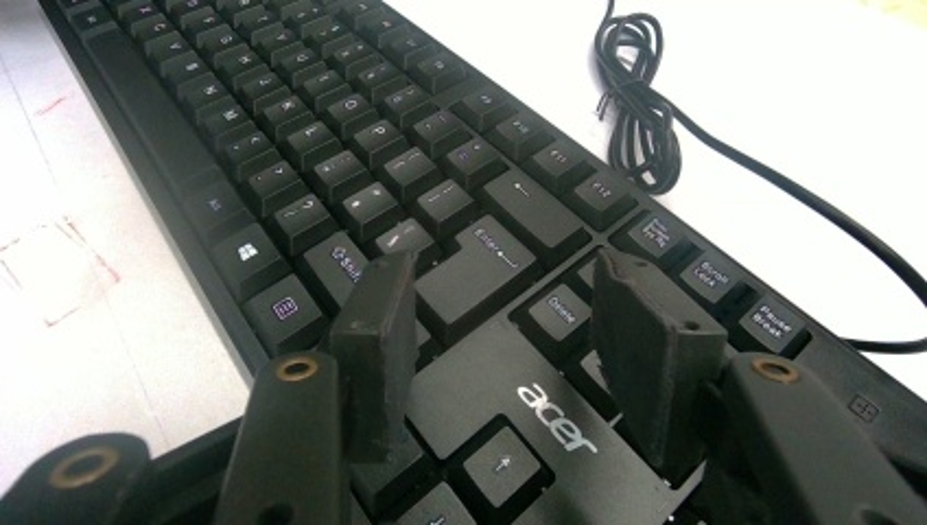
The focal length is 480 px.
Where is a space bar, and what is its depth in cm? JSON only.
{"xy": [182, 158], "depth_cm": 16.4}
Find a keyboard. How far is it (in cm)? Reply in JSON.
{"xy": [329, 147], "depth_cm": 16.4}
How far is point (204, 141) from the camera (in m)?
0.173
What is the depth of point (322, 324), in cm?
12.8
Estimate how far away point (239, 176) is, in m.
0.158
